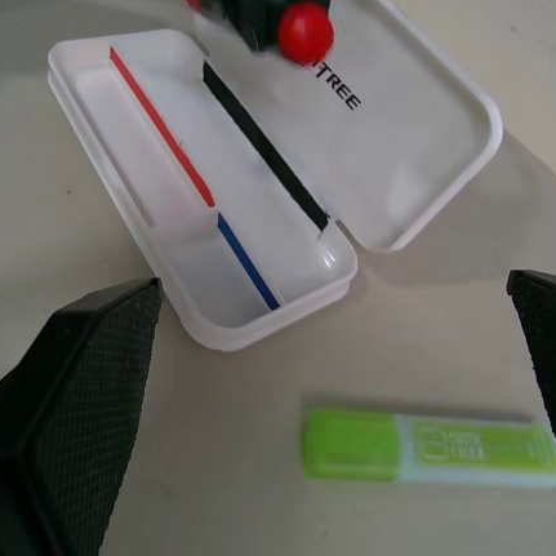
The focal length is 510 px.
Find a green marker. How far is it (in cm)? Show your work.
Location: (348, 445)
Edges: (436, 481), (441, 418)
Span in the image = √((441 - 436)² + (481 - 418)²) = 63 px
Physical span ≈ 2.5 cm
Depth = focal length × physical span / span in the image = 510 × 2.5 / 63 = 20.2 cm
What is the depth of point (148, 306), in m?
0.10
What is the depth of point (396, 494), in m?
0.22
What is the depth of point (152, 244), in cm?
22.8
